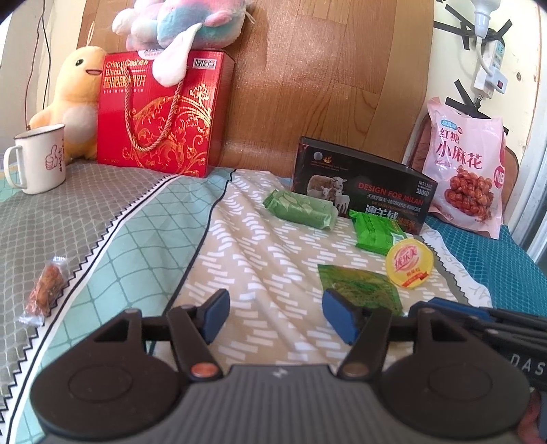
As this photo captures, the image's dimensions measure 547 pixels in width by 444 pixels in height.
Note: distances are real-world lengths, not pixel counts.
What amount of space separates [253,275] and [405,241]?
141mm

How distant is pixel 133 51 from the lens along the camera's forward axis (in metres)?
0.26

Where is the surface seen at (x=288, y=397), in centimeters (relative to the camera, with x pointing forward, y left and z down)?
(4.8, -0.2, 3.6)

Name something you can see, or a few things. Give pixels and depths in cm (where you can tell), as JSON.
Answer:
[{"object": "wooden headboard", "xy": [324, 68], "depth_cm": 37.0}, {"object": "bright green packet", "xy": [374, 232], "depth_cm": 26.5}, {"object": "pink snack bag", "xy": [468, 167], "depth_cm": 35.8}, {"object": "small brown wrapped snack", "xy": [44, 290]}, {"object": "pale green packet", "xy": [301, 208], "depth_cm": 27.4}, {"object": "black box", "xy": [362, 184], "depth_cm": 31.0}]

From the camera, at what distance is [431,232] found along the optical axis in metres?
0.34

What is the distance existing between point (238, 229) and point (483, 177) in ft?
1.42

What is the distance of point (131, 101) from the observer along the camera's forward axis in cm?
29.9

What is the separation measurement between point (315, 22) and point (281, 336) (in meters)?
0.47

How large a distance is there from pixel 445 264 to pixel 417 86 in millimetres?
334

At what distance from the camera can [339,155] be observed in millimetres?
297

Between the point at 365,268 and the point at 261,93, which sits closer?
the point at 365,268

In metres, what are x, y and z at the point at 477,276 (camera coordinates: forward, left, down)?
(0.250, -0.251, 0.054)

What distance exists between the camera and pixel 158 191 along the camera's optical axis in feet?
0.92

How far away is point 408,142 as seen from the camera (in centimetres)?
44.5

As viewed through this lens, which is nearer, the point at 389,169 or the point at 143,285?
the point at 143,285

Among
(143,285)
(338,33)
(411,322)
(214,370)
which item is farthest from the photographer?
(338,33)

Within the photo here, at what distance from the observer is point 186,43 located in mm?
232

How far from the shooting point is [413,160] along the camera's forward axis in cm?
45.6
